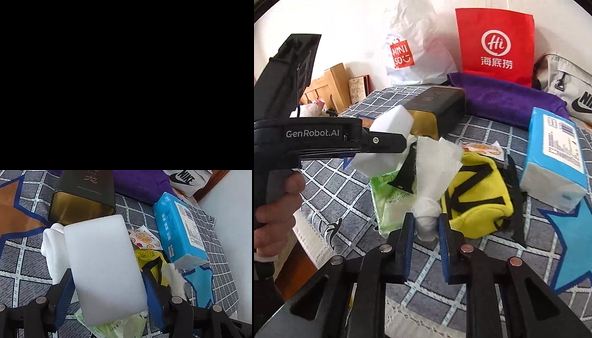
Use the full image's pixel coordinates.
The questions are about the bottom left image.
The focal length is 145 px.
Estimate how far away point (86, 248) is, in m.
0.104
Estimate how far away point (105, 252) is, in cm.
10.4
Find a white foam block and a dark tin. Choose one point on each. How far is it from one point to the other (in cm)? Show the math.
White foam block: at (103, 267), depth ≈ 10.1 cm
Dark tin: at (84, 189), depth ≈ 16.6 cm
Difference in the image plane ≈ 8.2 cm
Depth difference = 16.6 - 10.1 = 6.5 cm
Distance = √(difference in the image plane² + depth difference²) = √(8.2² + 6.5²) = 10.5 cm
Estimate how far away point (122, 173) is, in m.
0.357
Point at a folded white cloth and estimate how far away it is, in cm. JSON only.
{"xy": [53, 251], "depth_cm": 11.9}
